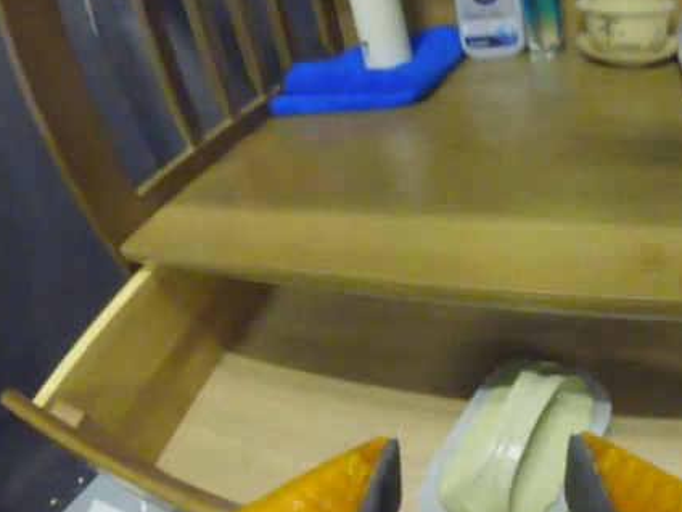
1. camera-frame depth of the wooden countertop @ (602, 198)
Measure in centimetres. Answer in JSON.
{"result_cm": 22}
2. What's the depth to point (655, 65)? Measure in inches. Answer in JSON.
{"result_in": 13}
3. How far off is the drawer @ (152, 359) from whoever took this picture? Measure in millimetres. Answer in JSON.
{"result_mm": 318}
